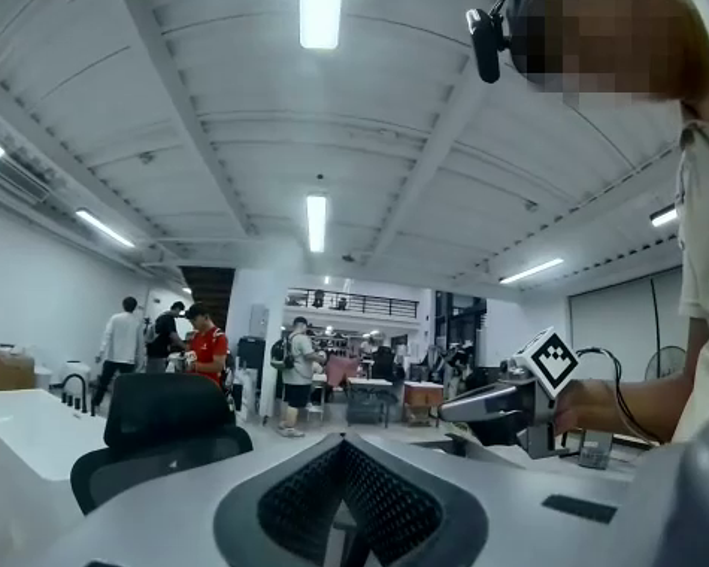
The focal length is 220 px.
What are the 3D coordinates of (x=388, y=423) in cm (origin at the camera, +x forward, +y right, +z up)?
(364.7, 67.6, -256.4)

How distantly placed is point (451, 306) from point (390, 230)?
11.607 ft

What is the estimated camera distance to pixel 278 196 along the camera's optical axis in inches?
101.92

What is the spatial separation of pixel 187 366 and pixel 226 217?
2.305 metres

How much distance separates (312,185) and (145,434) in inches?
99.96

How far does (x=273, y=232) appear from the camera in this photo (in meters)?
3.408

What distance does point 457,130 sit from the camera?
1432mm

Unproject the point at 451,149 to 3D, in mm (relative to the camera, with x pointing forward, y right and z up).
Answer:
(1840, 852, 1200)

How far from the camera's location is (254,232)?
331.9cm

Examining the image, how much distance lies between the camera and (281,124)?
5.506 feet

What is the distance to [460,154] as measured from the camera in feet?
6.122

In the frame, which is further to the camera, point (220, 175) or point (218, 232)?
point (218, 232)

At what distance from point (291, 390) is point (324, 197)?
95.73 inches

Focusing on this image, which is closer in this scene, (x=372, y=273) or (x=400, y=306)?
(x=372, y=273)

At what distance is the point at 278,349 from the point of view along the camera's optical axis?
9.450 feet

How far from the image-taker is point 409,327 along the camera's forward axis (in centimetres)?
521.8

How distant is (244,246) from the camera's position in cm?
385.6

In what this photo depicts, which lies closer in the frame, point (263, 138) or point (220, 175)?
point (263, 138)

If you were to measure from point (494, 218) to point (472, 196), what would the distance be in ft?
1.855

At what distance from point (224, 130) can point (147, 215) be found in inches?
91.09

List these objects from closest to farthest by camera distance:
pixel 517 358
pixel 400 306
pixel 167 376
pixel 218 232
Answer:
pixel 517 358
pixel 167 376
pixel 218 232
pixel 400 306

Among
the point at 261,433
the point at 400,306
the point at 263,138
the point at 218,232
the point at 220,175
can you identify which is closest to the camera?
the point at 263,138

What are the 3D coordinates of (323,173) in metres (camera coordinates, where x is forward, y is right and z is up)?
(2.256, -0.308, 1.141)
